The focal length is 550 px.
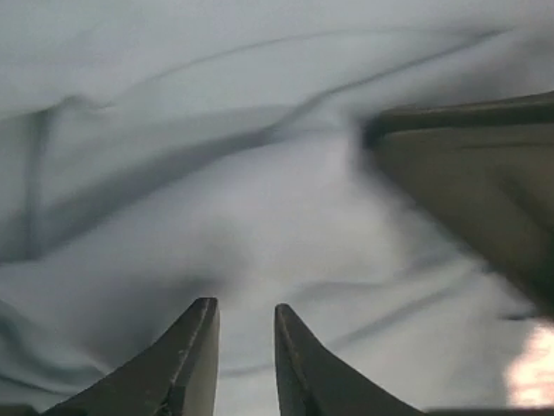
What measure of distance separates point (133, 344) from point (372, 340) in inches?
4.89

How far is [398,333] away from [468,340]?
6.6 cm

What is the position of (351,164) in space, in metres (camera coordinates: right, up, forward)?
(0.026, 0.015, 0.201)

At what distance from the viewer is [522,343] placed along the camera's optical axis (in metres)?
0.346

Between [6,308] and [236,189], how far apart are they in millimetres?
75

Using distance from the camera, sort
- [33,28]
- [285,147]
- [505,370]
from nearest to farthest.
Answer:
[33,28]
[285,147]
[505,370]

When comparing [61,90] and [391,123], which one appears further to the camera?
[391,123]

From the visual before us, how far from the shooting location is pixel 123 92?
14.8 cm

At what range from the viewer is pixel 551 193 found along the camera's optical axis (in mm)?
167

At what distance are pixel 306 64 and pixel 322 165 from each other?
34 millimetres

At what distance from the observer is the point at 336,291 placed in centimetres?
22.3

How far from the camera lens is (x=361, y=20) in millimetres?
192

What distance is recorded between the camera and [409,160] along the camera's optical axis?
0.169m

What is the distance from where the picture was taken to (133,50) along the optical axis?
0.147 meters

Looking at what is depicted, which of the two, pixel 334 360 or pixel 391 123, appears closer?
pixel 334 360

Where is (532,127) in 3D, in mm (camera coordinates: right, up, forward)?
(73, 23, 163)

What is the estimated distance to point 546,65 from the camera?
0.268 metres

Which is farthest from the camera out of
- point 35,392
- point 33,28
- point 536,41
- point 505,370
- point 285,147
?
point 505,370

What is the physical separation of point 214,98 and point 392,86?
7.5cm

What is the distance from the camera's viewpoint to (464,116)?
7.38 inches

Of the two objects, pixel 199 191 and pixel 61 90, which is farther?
pixel 199 191

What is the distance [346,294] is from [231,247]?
0.236ft

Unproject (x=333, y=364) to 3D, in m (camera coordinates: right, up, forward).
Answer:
(0.010, -0.028, 0.097)
